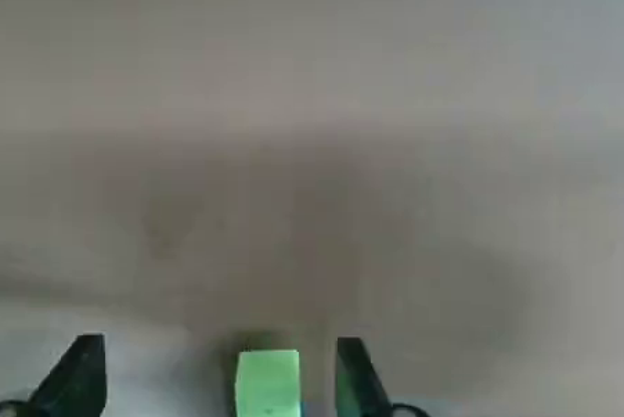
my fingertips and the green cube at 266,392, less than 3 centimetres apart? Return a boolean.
true
